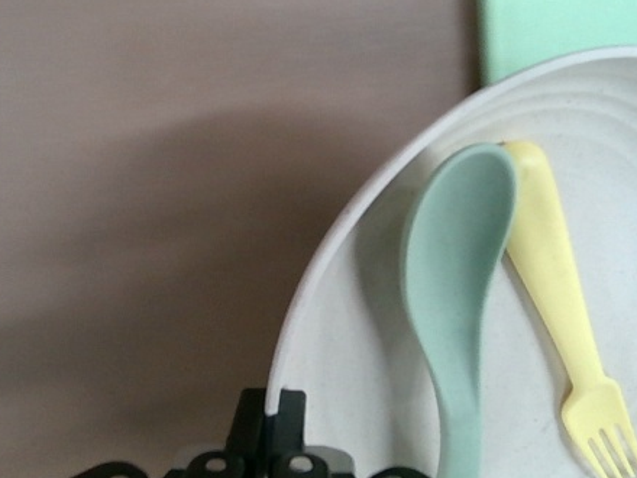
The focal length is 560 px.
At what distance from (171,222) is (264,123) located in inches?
2.51

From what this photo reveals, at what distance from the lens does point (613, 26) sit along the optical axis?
0.31 m

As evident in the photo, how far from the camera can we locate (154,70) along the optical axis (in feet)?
0.80

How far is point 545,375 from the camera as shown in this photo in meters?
0.22

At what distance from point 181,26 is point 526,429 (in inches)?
8.67

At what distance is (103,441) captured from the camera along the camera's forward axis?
0.919 feet

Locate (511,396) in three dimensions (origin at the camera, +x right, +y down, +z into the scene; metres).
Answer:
(0.074, 0.060, 0.217)

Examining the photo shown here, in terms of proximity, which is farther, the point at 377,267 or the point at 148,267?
the point at 148,267

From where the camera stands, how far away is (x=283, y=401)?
0.15 meters

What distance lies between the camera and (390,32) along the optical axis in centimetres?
27.3

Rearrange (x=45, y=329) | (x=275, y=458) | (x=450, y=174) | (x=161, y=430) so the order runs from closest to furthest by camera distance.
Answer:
(x=275, y=458)
(x=450, y=174)
(x=45, y=329)
(x=161, y=430)

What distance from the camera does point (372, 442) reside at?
7.43 inches

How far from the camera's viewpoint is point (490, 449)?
21.8 centimetres

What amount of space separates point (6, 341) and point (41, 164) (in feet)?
0.27

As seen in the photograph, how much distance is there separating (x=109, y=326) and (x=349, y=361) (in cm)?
14.1

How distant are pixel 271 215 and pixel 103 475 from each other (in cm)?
17.7

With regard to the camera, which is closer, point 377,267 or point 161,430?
point 377,267

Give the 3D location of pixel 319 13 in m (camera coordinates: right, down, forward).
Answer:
(0.000, -0.105, 0.260)

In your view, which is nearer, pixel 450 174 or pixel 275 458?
pixel 275 458

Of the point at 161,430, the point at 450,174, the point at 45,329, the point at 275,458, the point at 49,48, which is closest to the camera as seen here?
the point at 275,458

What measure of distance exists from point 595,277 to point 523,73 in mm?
97

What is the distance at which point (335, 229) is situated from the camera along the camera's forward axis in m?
0.15

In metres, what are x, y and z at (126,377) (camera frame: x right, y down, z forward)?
(-0.095, 0.068, 0.275)
